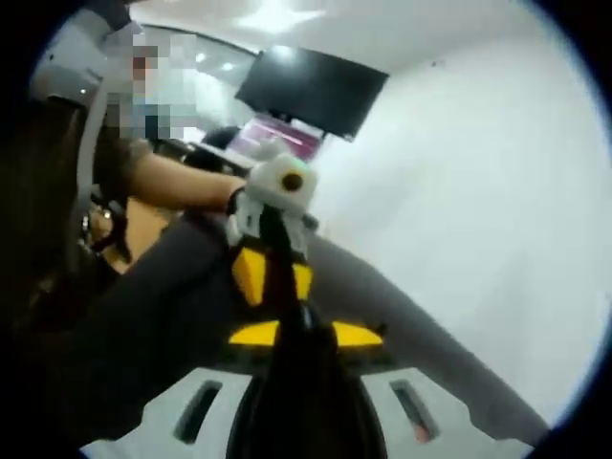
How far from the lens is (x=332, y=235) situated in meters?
1.320

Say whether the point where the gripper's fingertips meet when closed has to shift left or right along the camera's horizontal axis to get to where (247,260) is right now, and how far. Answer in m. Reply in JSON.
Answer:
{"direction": "left", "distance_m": 0.059}

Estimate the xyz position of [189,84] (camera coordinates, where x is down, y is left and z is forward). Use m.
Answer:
(-2.020, 1.601, 1.901)

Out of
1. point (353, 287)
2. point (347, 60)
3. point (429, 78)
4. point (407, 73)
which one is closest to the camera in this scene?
point (353, 287)

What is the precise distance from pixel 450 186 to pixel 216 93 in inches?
114.43

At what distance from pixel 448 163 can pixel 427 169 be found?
0.111m

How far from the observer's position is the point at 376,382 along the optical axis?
4.9 centimetres

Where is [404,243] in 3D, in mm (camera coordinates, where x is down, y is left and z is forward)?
(52, -403, 762)

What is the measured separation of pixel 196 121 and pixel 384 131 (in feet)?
7.727

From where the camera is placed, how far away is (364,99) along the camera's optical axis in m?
0.639

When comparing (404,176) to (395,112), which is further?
(395,112)

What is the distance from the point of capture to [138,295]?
0.321 feet

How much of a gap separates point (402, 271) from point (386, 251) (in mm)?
141

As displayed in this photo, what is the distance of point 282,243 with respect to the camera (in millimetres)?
221

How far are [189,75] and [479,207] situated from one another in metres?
3.323

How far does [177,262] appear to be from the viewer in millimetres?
162

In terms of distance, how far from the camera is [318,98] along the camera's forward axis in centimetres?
69.4

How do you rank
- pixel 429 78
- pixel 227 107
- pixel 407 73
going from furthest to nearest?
pixel 227 107
pixel 407 73
pixel 429 78

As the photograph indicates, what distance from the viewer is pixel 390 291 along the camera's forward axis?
21.91 inches

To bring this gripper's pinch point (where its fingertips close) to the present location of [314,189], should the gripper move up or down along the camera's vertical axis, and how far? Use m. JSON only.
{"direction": "up", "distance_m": 0.105}

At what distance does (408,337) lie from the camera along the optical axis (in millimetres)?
275

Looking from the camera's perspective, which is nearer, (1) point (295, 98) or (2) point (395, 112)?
(1) point (295, 98)

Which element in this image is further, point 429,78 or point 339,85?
point 429,78

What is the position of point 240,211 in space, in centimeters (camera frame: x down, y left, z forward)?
(-2.0, 6.8, 20.2)

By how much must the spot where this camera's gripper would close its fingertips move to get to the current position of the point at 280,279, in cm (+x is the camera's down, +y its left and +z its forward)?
(-1.0, 3.5, 5.6)

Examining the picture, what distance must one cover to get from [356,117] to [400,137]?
0.553 meters

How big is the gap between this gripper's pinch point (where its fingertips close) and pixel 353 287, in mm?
294
